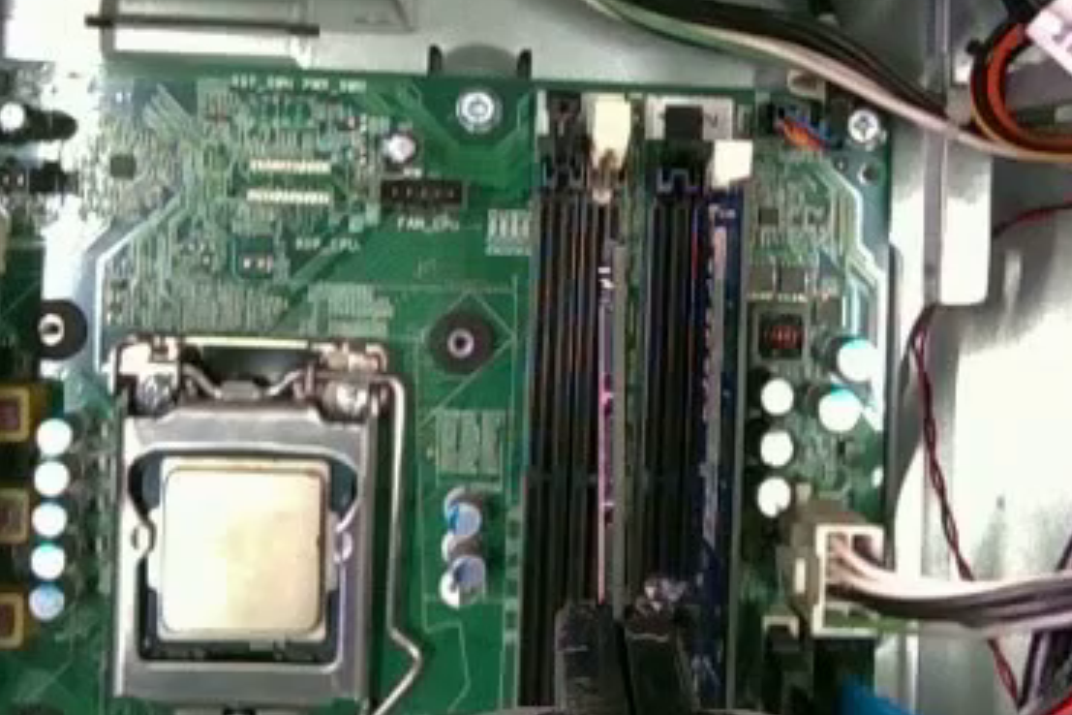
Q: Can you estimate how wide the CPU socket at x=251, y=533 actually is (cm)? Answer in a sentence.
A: The true width of the CPU socket at x=251, y=533 is 4.6 centimetres.
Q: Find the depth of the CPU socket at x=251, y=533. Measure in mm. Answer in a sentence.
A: Measured from the camera, the CPU socket at x=251, y=533 is 206 millimetres away.
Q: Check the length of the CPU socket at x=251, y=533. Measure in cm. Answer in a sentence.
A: The estimated length of the CPU socket at x=251, y=533 is 6.5 centimetres.
